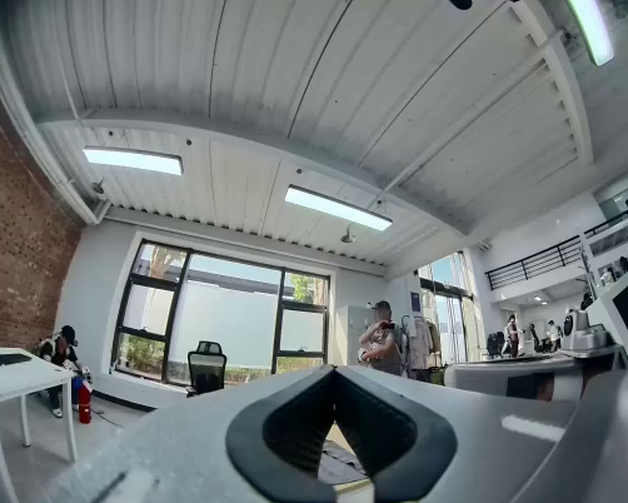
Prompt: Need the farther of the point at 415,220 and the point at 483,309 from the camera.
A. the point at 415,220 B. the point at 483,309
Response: B. the point at 483,309

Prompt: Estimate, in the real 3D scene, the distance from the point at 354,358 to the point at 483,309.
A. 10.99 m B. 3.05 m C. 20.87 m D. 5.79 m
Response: D. 5.79 m

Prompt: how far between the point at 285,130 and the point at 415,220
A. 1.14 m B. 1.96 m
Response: B. 1.96 m

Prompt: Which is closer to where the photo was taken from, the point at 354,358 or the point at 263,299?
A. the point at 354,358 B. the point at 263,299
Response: A. the point at 354,358

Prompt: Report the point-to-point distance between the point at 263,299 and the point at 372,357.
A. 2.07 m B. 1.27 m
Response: A. 2.07 m

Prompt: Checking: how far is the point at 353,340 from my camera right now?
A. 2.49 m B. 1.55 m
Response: A. 2.49 m

